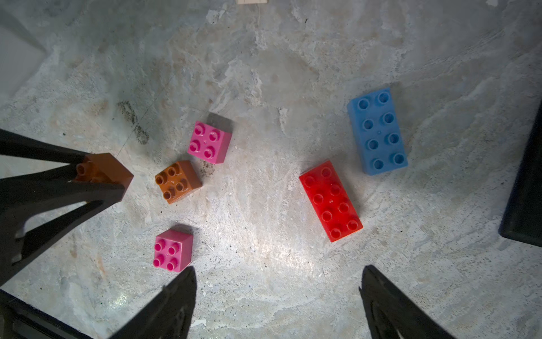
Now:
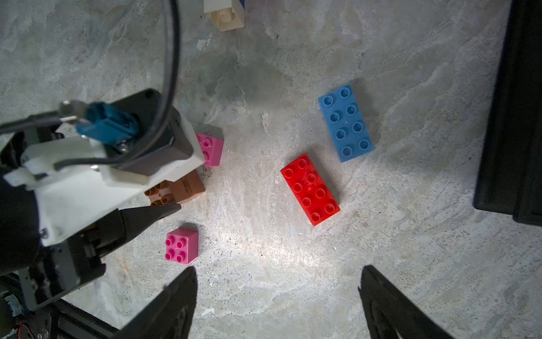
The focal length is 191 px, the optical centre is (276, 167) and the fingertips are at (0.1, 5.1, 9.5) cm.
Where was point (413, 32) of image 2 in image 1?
[461, 39]
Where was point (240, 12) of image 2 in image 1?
out of view
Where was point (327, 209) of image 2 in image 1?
[349, 226]
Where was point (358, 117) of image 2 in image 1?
[396, 127]
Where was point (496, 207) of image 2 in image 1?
[521, 237]
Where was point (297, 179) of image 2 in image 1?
[319, 189]
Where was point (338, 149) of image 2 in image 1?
[368, 160]
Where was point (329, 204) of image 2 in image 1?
[353, 220]
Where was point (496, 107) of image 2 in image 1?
[538, 132]
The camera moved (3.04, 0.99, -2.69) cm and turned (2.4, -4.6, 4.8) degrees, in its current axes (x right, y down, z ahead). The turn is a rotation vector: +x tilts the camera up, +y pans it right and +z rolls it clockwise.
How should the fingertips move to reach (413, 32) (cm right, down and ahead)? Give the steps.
In image 1: (461, 39)
Lens distortion: small
Without the rotation = (461, 39) rotated by (-2.4, 4.6, -4.8) degrees = (475, 24)
Parallax in x = 475 − 413 = 62 px
Pixels from centre = 475 − 276 = 199 px
Depth = (focal length × move right − pixels from centre × move ahead) ÷ parallax = (191 × 3.04 − 199 × (-2.69)) ÷ 62 = (580.64 − (-535.31)) ÷ 62 = 1115.95 ÷ 62 = 18.0 cm
Right of the camera ≈ 13.0 cm
Down from the camera ≈ -11.8 cm
From the fingertips = (right, down, depth) − fingertips = (13.0, -11.8, 18.0) − (0.1, 5.1, 9.5) = (12.9, -16.9, 8.5) cm
Between the fingers? no
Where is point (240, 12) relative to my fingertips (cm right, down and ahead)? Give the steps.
In image 1: out of view, so can't triangulate
Depth by eye ≈ 20.1 cm
Right of the camera ≈ -3.8 cm
Down from the camera ≈ -15.2 cm
From the fingertips = (right, down, depth) − fingertips = (-3.8, -15.2, 20.1) − (0.1, 5.1, 9.5) = (-3.9, -20.3, 10.6) cm
Between the fingers? no
